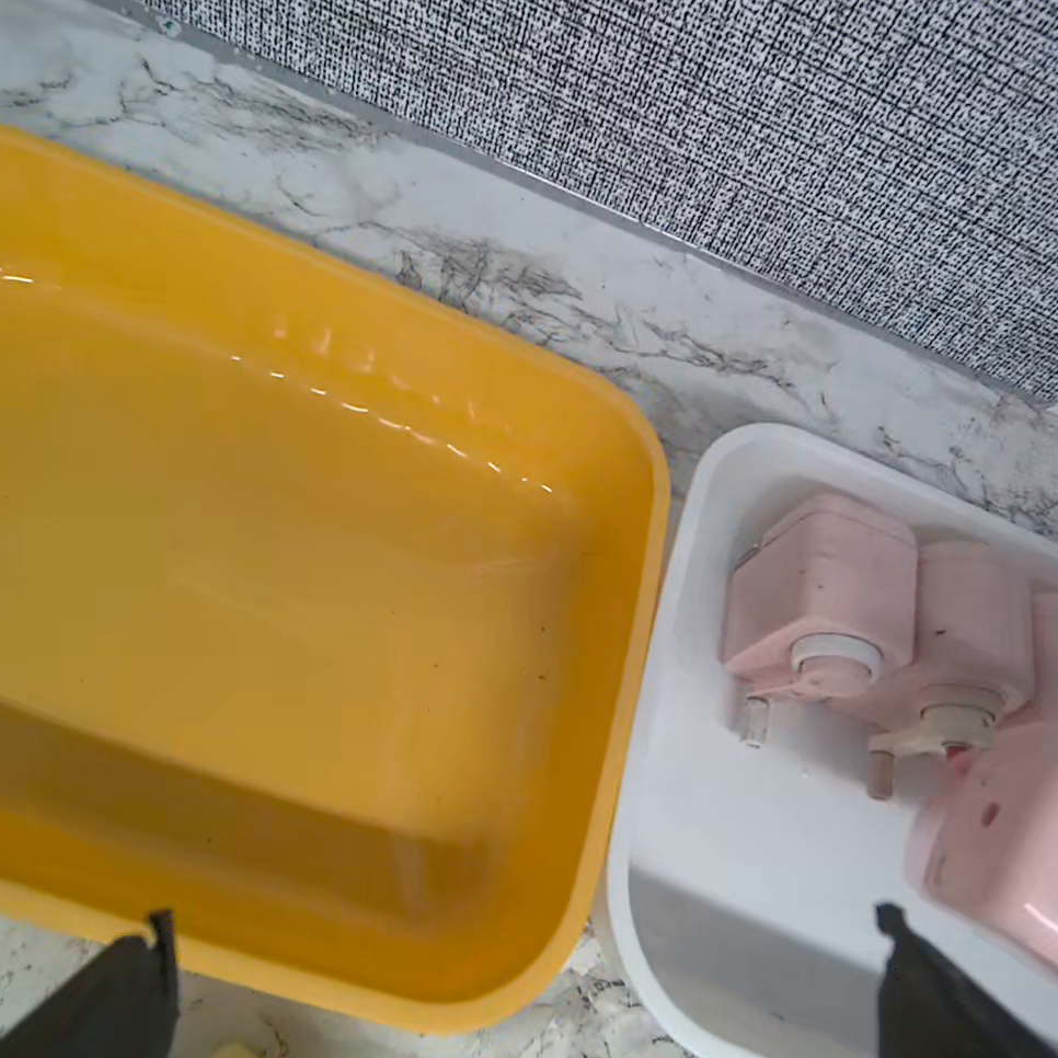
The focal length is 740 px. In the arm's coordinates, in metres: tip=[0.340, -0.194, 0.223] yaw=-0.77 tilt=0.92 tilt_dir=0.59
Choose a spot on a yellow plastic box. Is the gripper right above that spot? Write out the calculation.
Yellow plastic box: at (114, 568)
Going straight down, the gripper lands at: (362, 930)
Error right in the image ≈ -0.113 m
Error up in the image ≈ 0.129 m
Image right, in the arm's axes = (cos(yaw), sin(yaw)) = (cos(-0.77), sin(-0.77)) = (0.718, -0.696)
Image up, in the arm's axes = (-sin(yaw), cos(yaw)) = (0.696, 0.718)
Move = error right · image right + error up · image up = -0.113 · (0.718, -0.696) + 0.129 · (0.696, 0.718) = (0.009, 0.171) m
Target = tip + move = (0.340, -0.194) + (0.009, 0.171) = (0.349, -0.023) m
Length of the move = √(0.009² + 0.171²) = 0.171 m
Lined up (within 0.02 m)? 0.171 ≥ 0.02, so no
